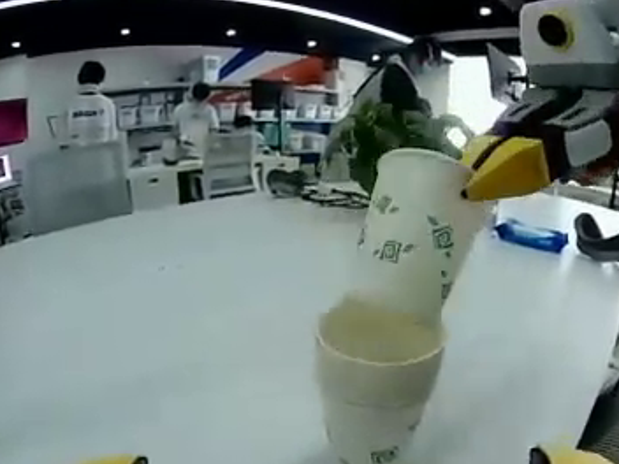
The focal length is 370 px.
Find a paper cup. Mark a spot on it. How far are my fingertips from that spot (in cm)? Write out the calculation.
Where the fingertips would meet: at (330, 426), depth ~ 12.4 cm
Paper cup: at (421, 227), depth ~ 17.5 cm
Forward = object depth - fingertip depth = 17.5 - 12.4 = 5.1 cm
Right of the fingertips ~ 4.3 cm
Down from the fingertips ~ -7.7 cm
Distance = sqrt(forward**2 + right**2 + down**2) = sqrt(5.1**2 + 4.3**2 + (-7.7)**2) = 10.2 cm
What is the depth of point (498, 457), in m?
0.239
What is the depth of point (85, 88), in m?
1.728
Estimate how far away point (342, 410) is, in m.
0.193
